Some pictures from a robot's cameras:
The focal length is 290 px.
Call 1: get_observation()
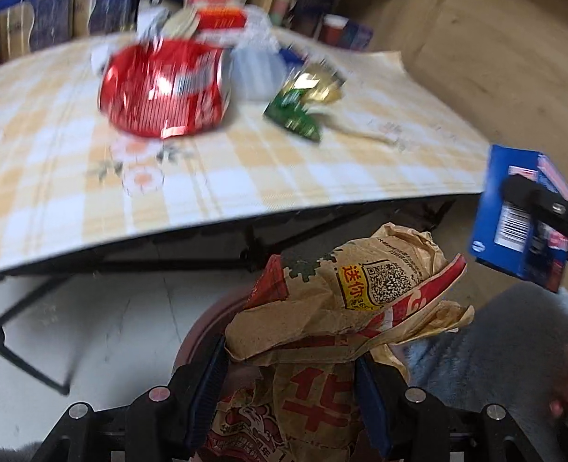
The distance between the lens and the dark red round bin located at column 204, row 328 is 0.27 meters.
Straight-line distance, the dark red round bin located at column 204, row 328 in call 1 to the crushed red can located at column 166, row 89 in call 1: 0.22 meters.
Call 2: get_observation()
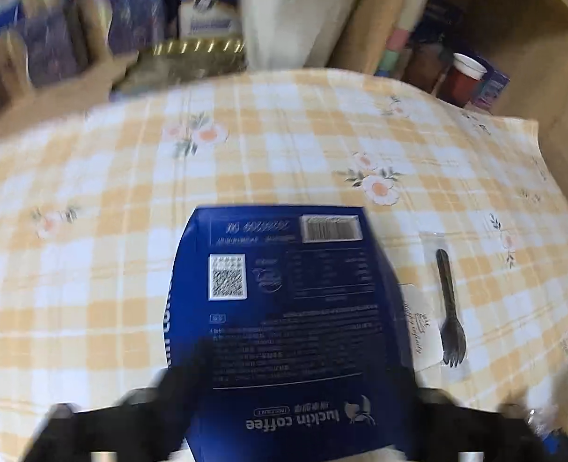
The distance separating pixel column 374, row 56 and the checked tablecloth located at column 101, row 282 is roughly 0.41 meters.
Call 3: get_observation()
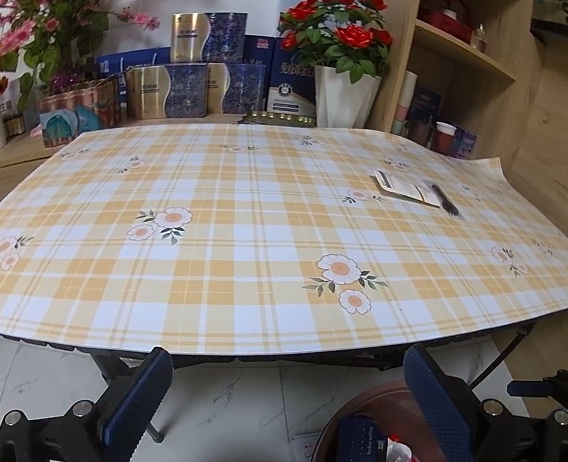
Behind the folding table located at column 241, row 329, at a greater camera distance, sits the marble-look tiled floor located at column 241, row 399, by 0.40 meters.
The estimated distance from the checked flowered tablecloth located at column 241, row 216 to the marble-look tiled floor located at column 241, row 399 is 0.49 meters.
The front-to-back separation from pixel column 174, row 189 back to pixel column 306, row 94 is 0.54 meters.
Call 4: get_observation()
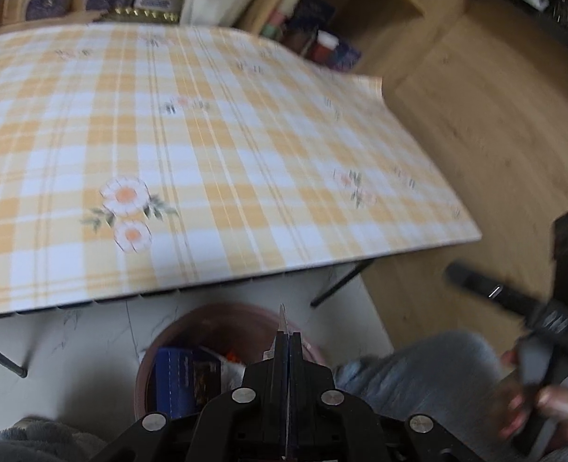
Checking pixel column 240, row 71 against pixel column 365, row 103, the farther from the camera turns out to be pixel column 365, row 103.
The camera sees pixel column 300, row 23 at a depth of 0.81 meters.
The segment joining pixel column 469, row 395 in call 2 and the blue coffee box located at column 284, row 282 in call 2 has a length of 0.18 meters.
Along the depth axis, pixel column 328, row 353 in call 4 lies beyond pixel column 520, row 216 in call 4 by 0.21 meters.
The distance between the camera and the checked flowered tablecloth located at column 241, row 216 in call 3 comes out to 0.30 meters.
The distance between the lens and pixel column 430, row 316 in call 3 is 0.21 meters.
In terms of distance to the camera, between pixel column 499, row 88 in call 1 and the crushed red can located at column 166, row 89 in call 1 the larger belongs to pixel column 499, row 88 in call 1.
